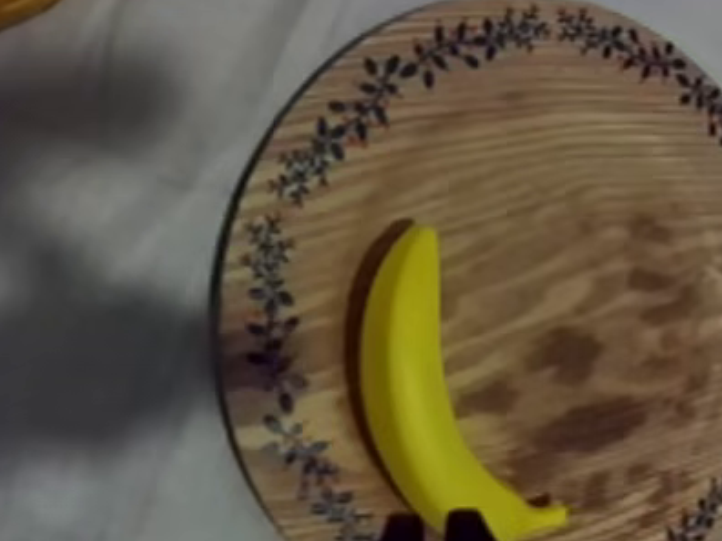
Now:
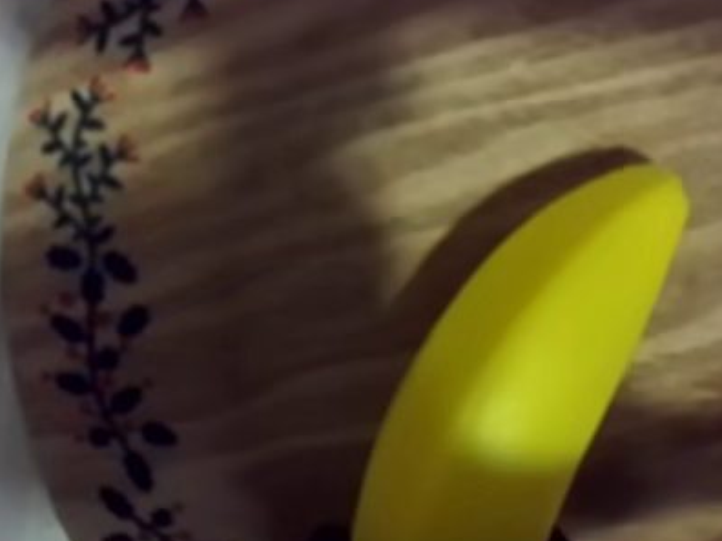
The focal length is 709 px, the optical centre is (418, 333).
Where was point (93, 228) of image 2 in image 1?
[274, 279]
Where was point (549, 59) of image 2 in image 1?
[462, 208]
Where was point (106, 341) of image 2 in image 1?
[276, 335]
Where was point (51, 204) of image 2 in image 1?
[252, 268]
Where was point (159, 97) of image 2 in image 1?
[308, 220]
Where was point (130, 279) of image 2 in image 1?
[290, 304]
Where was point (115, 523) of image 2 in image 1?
[270, 436]
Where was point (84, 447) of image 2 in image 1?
[259, 392]
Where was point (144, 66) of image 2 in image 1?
[301, 206]
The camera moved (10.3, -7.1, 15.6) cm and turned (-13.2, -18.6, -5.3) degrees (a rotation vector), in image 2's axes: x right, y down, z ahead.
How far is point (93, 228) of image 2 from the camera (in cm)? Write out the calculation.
Same point in image 1: (274, 279)
Lens distortion: too large to triangulate
Estimated depth ≈ 12.9 cm
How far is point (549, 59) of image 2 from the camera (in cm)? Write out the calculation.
Same point in image 1: (462, 208)
Lens distortion: too large to triangulate
Estimated depth ≈ 12.2 cm
